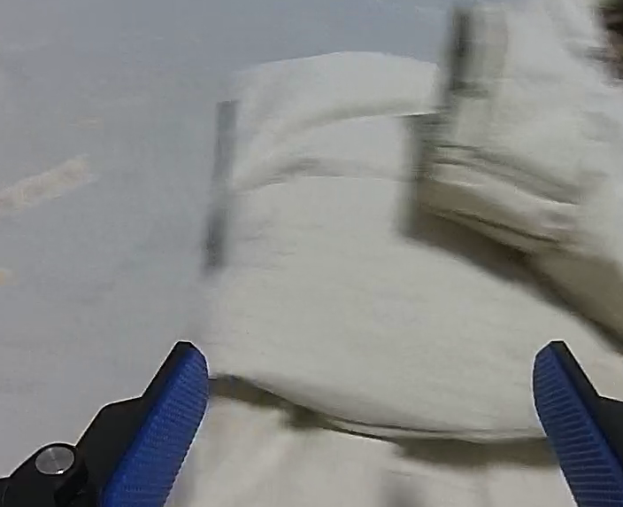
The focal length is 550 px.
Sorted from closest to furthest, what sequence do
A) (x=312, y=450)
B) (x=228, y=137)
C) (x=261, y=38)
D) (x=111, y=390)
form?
(x=312, y=450), (x=111, y=390), (x=228, y=137), (x=261, y=38)

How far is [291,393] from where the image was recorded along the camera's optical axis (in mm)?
150

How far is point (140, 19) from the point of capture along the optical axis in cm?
36.7

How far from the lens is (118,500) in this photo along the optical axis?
73 mm

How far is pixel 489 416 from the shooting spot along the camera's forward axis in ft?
0.489

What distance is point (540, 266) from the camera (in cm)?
16.8

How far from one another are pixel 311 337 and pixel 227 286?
0.034 meters

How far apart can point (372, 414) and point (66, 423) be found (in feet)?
0.335

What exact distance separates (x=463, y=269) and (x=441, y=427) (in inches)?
2.03

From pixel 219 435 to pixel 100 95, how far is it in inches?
8.97

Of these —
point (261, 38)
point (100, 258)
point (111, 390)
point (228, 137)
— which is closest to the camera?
point (111, 390)

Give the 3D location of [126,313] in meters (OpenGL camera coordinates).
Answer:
(-0.072, -0.024, -0.203)

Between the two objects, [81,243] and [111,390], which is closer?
[111,390]

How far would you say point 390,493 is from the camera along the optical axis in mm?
148

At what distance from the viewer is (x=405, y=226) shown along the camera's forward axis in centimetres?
17.9

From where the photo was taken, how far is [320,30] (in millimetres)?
417

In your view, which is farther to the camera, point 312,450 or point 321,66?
point 321,66

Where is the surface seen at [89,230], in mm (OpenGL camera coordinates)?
(-97, 9, -225)

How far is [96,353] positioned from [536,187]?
0.162 m

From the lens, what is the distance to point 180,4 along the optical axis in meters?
0.393

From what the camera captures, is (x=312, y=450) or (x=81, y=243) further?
(x=81, y=243)

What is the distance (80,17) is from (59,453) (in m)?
0.366

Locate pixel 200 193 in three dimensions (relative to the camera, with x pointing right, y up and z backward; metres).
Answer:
(-0.054, 0.028, -0.261)
